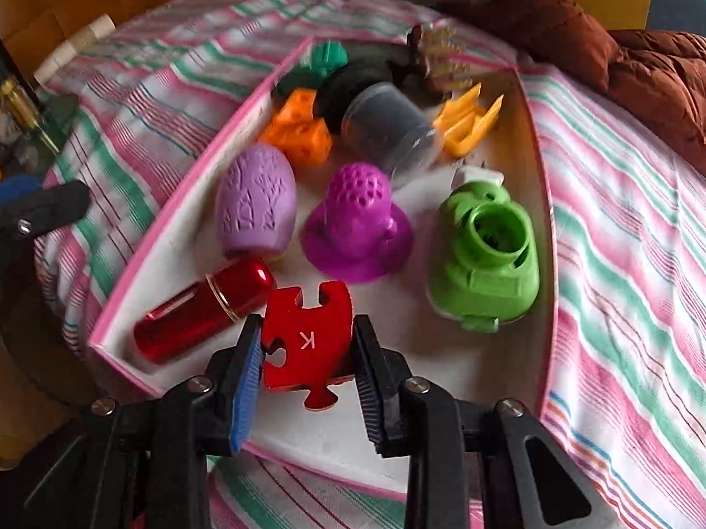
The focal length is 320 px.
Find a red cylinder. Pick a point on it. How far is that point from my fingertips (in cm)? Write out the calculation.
Where the fingertips would meet: at (309, 326), depth ~ 12.9 cm
Red cylinder: at (215, 303), depth ~ 13.1 cm
Ahead = object depth - fingertip depth = 13.1 - 12.9 = 0.2 cm
Right of the fingertips ~ -4.0 cm
Down from the fingertips ~ -0.9 cm
Straight-line distance = sqrt(ahead**2 + right**2 + down**2) = sqrt(0.2**2 + (-4.0)**2 + (-0.9)**2) = 4.1 cm
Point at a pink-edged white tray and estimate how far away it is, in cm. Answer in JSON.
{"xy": [478, 367], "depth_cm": 12.2}
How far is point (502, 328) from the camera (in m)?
0.129
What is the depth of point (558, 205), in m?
0.156
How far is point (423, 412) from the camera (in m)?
0.066
